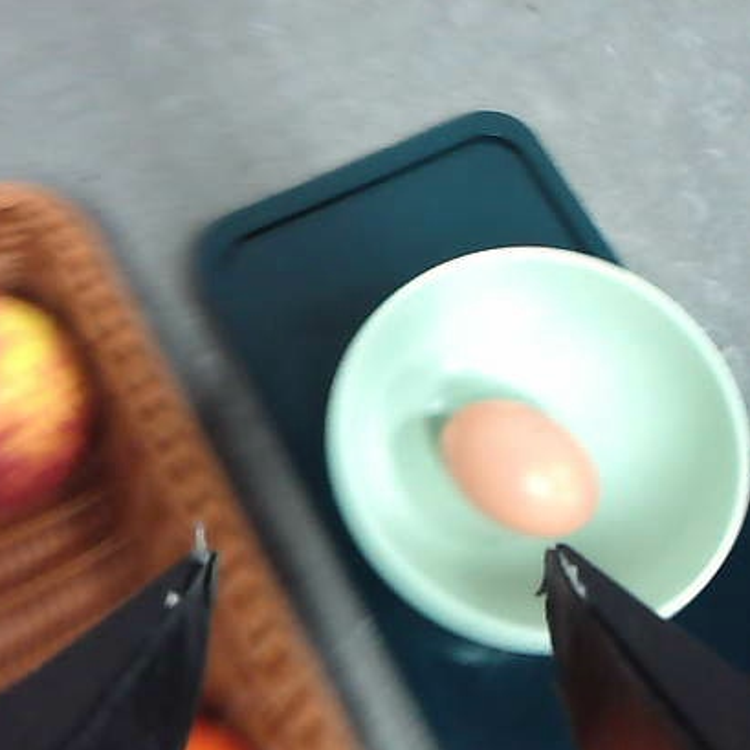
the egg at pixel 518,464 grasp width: 6.2 cm.
